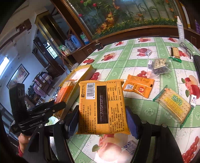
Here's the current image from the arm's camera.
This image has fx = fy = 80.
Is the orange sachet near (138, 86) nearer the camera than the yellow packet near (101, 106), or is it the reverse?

The yellow packet.

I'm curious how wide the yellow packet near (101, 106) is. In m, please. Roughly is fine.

0.06m.

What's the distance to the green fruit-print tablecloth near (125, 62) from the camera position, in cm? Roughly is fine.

32cm.

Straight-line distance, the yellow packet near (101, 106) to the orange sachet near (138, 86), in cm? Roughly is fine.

14cm.

